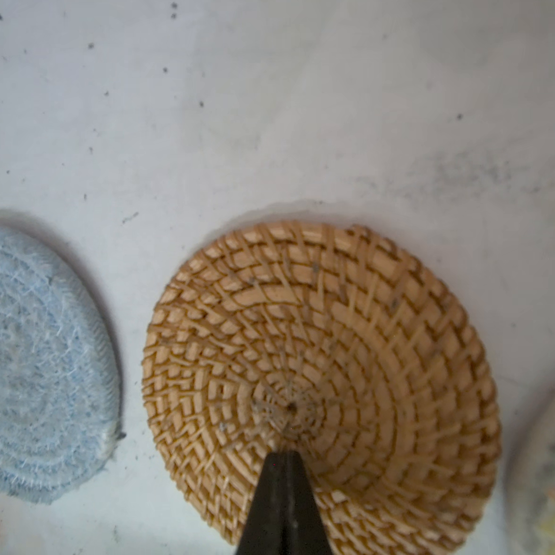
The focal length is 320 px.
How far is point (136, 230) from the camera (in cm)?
10.5
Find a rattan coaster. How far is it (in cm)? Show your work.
Pixel: (314, 347)
Edges: (143, 387), (494, 387)
Apparent span = 494 - 143 = 351 px
Actual span ≈ 10.4 cm
Distance from the camera = focal length · actual span / apparent span = 320 · 10.4 / 351 = 9.5 cm
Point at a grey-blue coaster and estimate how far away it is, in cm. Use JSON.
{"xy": [18, 352], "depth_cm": 12.6}
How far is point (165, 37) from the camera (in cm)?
9.1
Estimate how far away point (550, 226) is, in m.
0.07
